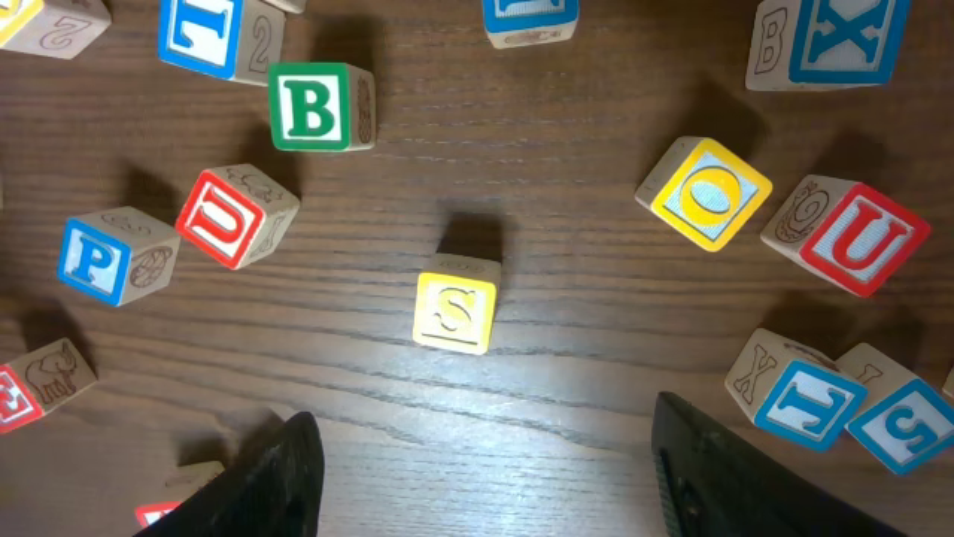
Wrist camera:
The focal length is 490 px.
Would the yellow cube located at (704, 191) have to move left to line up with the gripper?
yes
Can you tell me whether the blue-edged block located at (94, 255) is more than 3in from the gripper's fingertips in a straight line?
yes
